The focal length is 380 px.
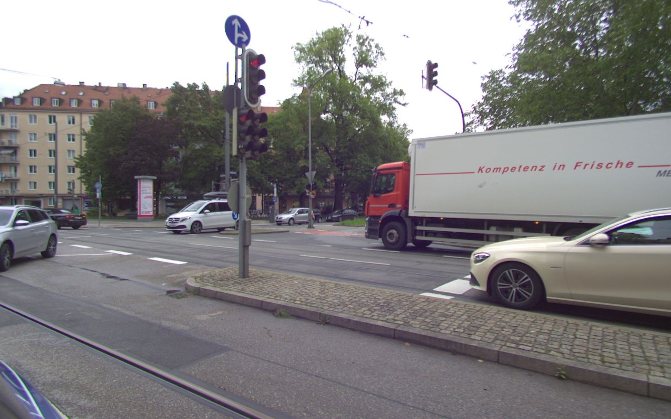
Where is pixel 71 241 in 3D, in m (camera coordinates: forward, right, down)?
(15.77, -11.10, 1.32)

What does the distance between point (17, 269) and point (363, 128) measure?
38017mm

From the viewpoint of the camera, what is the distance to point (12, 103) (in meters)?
65.5

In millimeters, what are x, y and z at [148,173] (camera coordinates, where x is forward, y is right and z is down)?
(39966, -19915, -3734)

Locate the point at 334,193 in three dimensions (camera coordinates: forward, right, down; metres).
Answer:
(63.19, -0.12, -2.57)

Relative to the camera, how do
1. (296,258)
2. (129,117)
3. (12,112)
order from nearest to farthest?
(296,258) → (129,117) → (12,112)

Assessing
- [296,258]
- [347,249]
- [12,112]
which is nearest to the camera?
[296,258]

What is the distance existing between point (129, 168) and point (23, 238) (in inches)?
1252

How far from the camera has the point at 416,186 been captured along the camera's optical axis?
13438 millimetres

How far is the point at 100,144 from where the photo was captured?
40.6 metres

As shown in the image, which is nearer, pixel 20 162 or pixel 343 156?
pixel 343 156

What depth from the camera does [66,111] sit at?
64983mm

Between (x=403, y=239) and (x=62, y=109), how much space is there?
74.6 meters

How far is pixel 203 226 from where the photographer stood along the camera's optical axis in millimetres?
21359

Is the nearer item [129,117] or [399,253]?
[399,253]

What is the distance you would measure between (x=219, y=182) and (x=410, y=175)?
35.5 meters

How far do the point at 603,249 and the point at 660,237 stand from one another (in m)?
0.69

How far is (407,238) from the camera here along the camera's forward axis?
12.8 m

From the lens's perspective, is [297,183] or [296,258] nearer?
[296,258]

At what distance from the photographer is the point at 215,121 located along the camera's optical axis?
1678 inches

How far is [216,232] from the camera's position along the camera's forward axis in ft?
73.7

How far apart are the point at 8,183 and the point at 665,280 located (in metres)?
84.2

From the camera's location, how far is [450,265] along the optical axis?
9.30 meters
